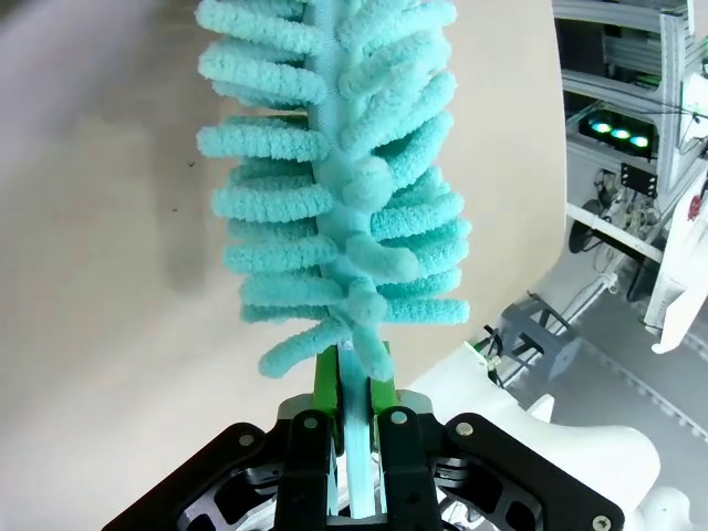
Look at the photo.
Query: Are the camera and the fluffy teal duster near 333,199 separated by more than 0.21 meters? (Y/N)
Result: N
